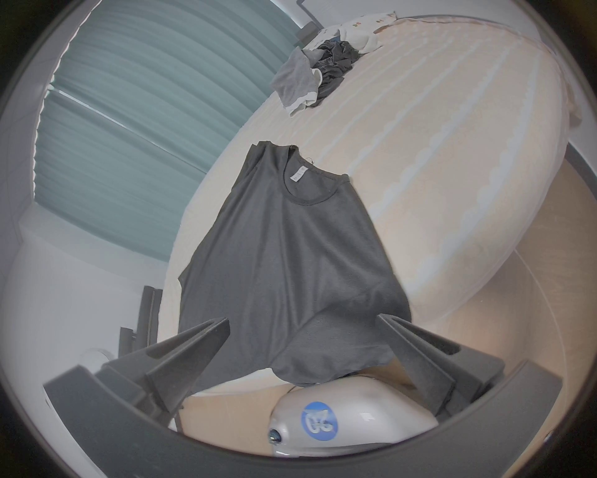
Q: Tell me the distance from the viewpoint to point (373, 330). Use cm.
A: 11.9 cm
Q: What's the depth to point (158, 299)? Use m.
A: 1.724 m
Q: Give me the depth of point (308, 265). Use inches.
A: 7.4 in
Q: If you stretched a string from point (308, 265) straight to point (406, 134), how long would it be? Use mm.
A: 209 mm
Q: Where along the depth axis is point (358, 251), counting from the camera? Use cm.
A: 15.4 cm
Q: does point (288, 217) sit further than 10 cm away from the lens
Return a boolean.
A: True
